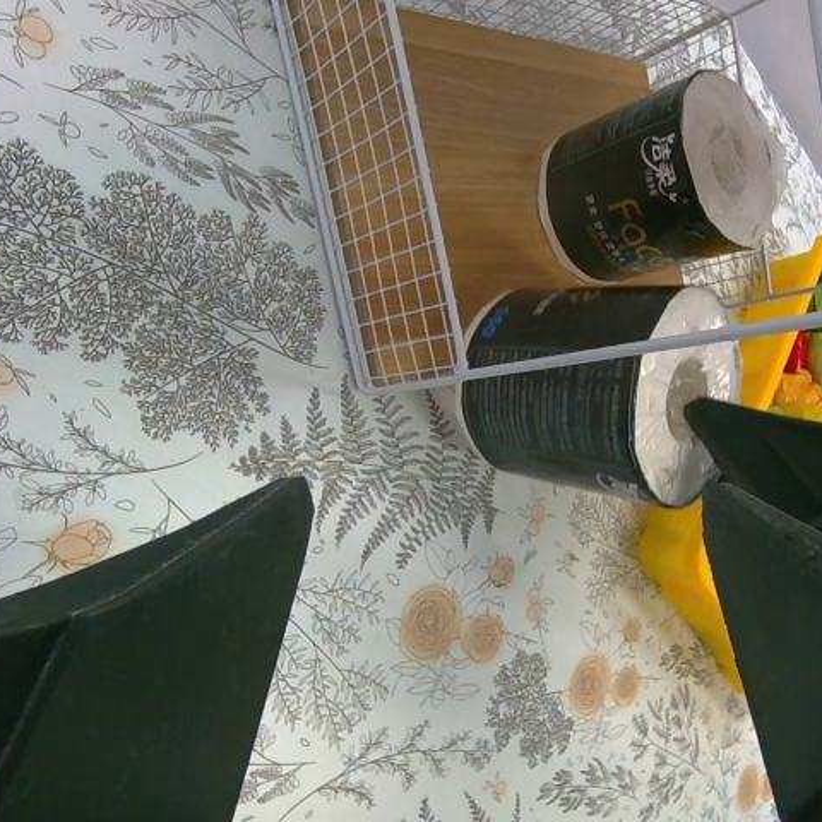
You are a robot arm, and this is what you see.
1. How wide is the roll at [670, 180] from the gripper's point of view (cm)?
9.3
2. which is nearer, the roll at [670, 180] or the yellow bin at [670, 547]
roll
